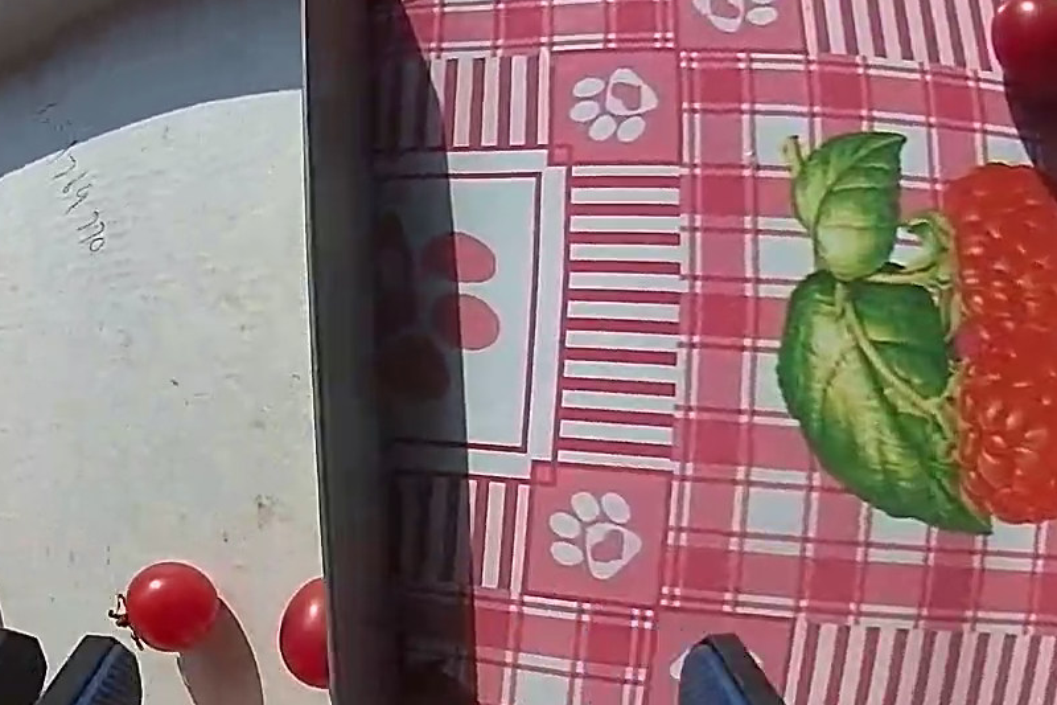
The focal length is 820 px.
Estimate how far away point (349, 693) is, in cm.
15.7
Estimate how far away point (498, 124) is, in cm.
17.9
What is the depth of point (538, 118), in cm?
17.5
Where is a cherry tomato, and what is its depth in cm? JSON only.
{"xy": [165, 602], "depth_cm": 18.7}
